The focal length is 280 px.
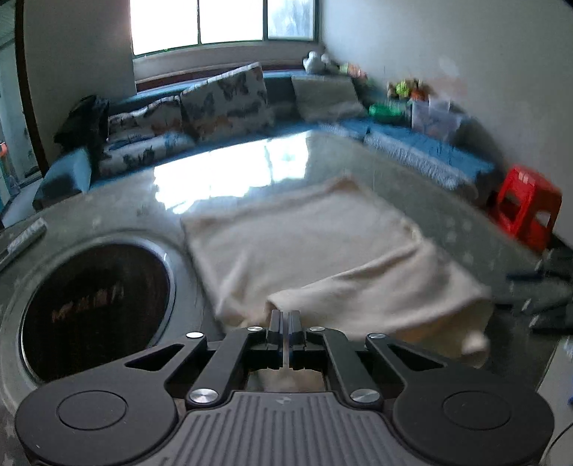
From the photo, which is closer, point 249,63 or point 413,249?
point 413,249

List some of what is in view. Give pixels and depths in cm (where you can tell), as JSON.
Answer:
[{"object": "cream garment", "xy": [313, 245], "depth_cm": 31.6}, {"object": "red stool", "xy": [525, 208]}, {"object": "remote", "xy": [18, 245]}]

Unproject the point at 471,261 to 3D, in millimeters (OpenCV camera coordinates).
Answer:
(241, 33, 300)

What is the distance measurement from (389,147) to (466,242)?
1.383 metres

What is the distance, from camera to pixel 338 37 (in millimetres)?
2232

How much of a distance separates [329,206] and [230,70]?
6.998 ft

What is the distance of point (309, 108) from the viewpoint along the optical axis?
1.918m

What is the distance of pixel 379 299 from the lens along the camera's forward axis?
219 millimetres

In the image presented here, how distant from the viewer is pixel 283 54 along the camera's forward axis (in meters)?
2.329

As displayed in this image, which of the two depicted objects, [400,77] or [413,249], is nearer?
[413,249]

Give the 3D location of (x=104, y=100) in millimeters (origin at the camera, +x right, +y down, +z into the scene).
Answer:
(-1073, -811, 1242)

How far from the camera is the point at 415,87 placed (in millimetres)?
1762

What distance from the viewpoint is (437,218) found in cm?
37.6

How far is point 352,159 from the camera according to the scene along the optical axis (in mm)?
537

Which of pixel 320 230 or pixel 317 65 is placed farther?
pixel 317 65

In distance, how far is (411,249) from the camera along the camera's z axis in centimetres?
27.7

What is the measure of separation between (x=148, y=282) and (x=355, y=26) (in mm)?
2771
